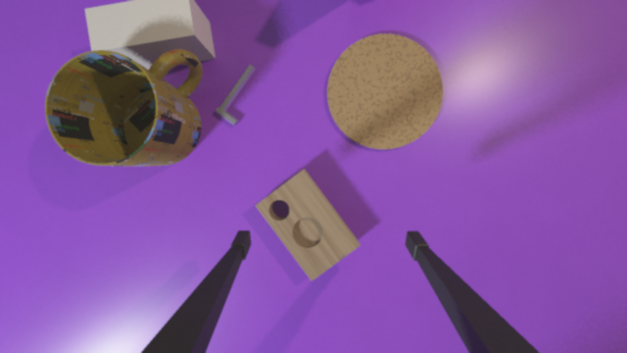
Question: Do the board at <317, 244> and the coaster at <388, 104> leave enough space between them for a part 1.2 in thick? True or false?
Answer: True.

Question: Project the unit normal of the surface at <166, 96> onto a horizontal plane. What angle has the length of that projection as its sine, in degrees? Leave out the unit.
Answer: 89

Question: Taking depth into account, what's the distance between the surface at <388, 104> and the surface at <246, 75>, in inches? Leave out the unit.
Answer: 5.1

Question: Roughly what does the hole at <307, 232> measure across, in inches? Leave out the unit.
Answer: 1.0

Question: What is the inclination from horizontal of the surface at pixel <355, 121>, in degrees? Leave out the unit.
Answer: 0

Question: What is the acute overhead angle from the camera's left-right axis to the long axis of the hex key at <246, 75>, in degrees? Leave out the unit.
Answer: 54

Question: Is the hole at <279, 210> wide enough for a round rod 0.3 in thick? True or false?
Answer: True.

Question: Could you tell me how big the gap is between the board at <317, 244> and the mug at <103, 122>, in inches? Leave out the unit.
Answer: 3.0

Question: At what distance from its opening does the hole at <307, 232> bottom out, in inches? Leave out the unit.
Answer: 0.2

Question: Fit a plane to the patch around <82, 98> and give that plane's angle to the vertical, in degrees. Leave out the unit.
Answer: 1

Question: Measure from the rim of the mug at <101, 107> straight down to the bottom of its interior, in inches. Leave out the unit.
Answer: 2.4

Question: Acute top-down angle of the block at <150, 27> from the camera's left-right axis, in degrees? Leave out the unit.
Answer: 9

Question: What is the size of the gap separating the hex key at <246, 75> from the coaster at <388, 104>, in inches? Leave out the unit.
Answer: 2.6

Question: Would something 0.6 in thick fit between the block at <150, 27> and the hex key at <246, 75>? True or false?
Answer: True.

